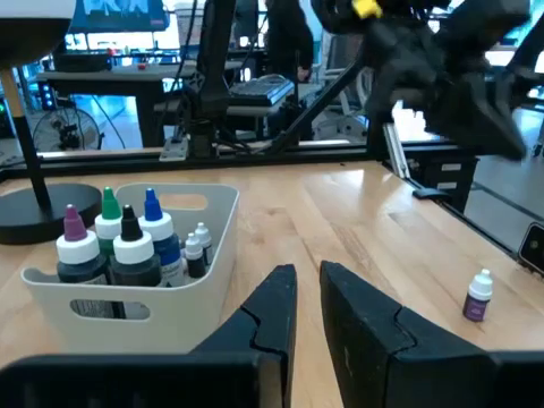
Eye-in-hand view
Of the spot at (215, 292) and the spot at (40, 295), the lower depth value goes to the spot at (40, 295).
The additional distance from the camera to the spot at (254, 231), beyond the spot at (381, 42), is 12.5 cm.
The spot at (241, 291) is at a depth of 37.4 cm.
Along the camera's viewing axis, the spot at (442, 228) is 50.2 cm out.
